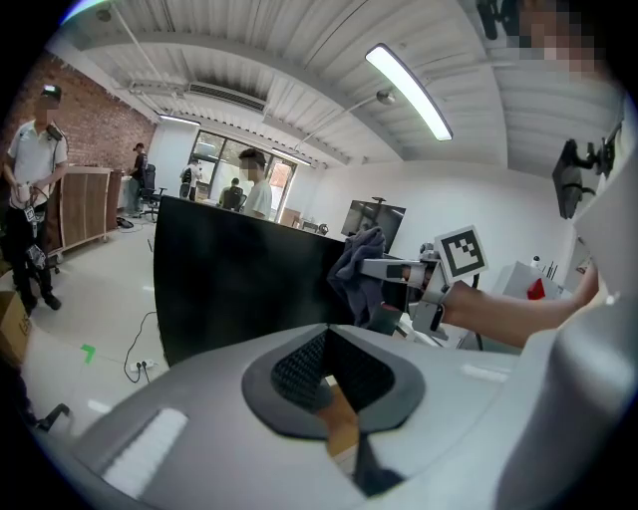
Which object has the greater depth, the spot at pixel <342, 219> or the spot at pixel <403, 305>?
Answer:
the spot at pixel <342, 219>
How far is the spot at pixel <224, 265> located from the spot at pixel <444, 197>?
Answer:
262 cm
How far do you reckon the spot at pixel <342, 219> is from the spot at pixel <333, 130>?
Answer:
203 cm
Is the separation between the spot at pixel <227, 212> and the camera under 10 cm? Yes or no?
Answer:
no
